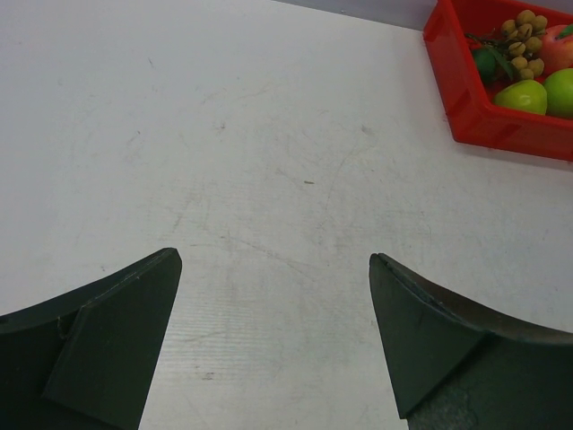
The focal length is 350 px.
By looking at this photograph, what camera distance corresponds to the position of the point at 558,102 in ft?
1.75

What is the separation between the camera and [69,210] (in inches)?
13.18

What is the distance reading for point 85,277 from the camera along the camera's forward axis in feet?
1.02

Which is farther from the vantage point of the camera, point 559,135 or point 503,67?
point 503,67

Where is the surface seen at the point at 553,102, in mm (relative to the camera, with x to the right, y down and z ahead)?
(410, -172, 537)

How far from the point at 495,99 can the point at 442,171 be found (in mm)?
154

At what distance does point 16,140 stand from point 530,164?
66.5 cm

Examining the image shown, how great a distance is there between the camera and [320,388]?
1.022 ft

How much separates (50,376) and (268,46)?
0.53 meters

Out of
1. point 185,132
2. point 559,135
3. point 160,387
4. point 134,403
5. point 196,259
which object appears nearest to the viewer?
point 134,403

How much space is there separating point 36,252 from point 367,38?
0.56m

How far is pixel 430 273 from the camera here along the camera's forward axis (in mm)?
396

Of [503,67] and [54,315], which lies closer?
[54,315]

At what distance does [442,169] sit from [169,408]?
42.5 centimetres

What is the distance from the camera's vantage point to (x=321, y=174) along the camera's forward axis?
1.398 feet

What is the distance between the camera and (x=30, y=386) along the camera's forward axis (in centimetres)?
6.4

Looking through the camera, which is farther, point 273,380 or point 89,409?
point 273,380

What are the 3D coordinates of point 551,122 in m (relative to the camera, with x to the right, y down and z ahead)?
(0.342, -0.119, 0.453)

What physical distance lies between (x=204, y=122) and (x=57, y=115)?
156 millimetres

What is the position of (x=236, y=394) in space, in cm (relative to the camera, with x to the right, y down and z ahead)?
(-4.2, 15.1, 29.4)

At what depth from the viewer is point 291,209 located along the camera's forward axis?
15.47 inches

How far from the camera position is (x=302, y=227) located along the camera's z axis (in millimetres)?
385

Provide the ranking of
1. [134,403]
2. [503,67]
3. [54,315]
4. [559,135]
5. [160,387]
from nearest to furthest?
[54,315] < [134,403] < [160,387] < [559,135] < [503,67]
